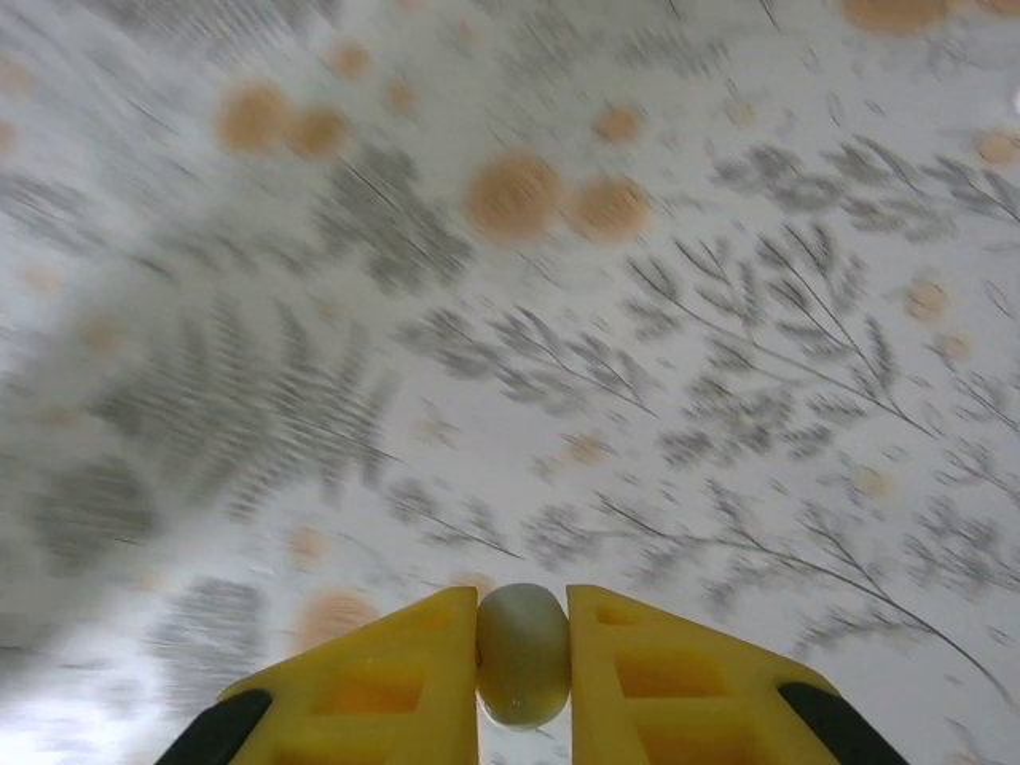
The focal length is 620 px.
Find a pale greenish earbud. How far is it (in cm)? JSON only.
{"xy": [523, 657], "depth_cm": 8.6}
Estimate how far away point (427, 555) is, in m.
0.24
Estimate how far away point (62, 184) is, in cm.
33.1
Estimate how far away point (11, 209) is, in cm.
33.6
